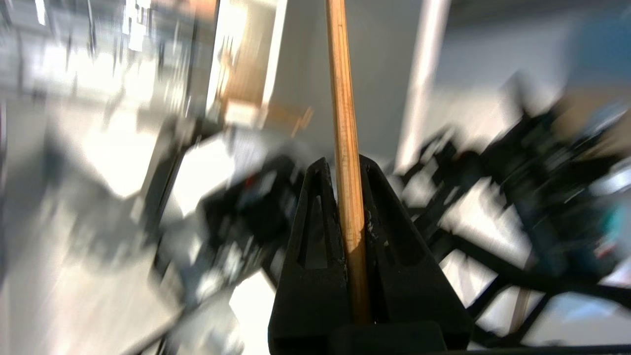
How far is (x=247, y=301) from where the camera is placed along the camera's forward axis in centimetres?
49.3

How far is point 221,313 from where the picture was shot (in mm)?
483

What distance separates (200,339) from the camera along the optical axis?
0.472 meters
